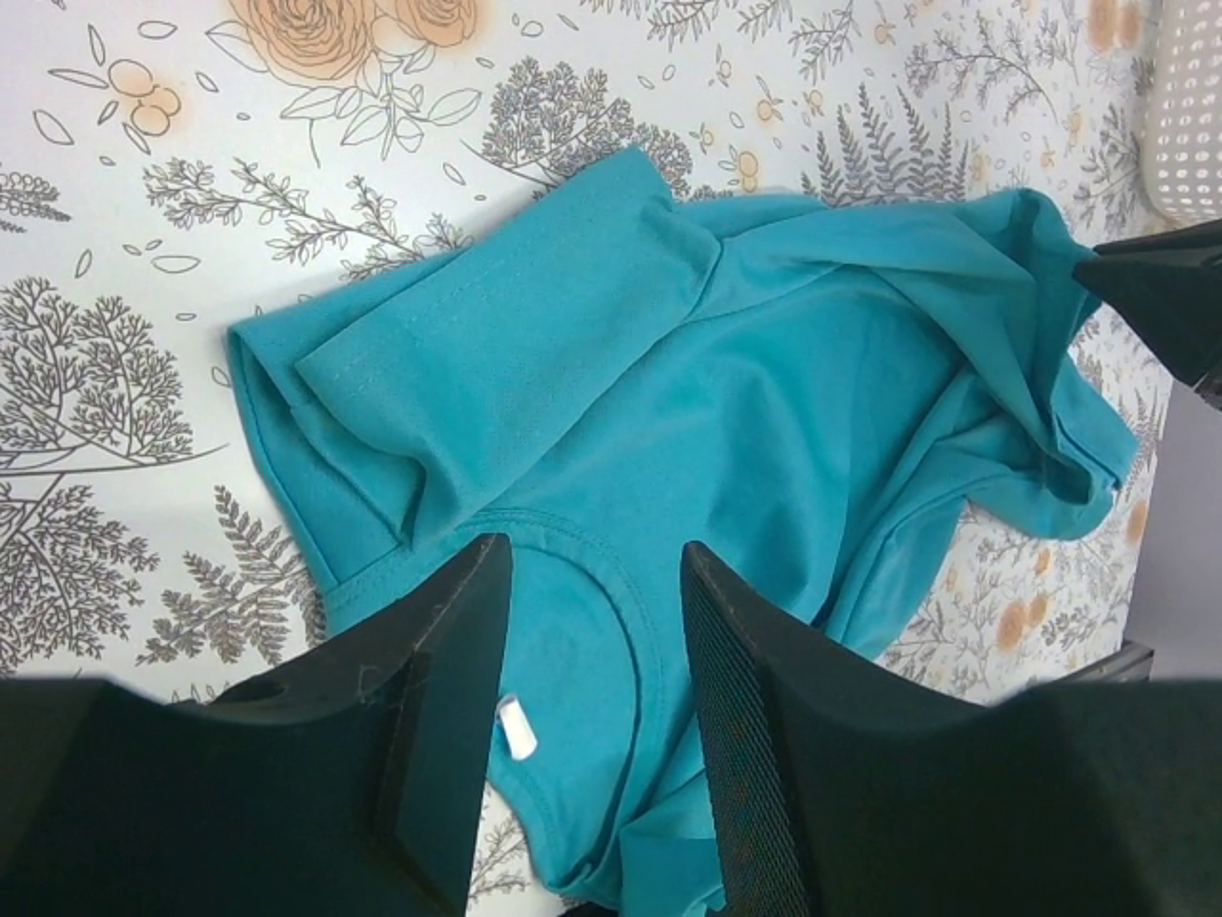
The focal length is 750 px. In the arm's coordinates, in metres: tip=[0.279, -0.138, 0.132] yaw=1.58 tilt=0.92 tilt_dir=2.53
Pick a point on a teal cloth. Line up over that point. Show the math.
Teal cloth: at (787, 383)
Where the gripper would land: (392, 479)
Error right in the image ≈ 0.182 m
Error up in the image ≈ 0.022 m
Image right, in the arm's axes = (cos(yaw), sin(yaw)) = (cos(1.58), sin(1.58)) = (-0.009, 1.000)
Image up, in the arm's axes = (-sin(yaw), cos(yaw)) = (-1.000, -0.009)
Move = error right × image right + error up × image up = 0.182 × (-0.009, 1.000) + 0.022 × (-1.000, -0.009) = (-0.024, 0.182) m
Goal = tip + move = (0.279, -0.138) + (-0.024, 0.182) = (0.255, 0.044) m
Distance to move = √((-0.024)² + 0.182²) = 0.184 m
Lined up before moving (within 0.02 m)? 0.184 ≥ 0.02, so no
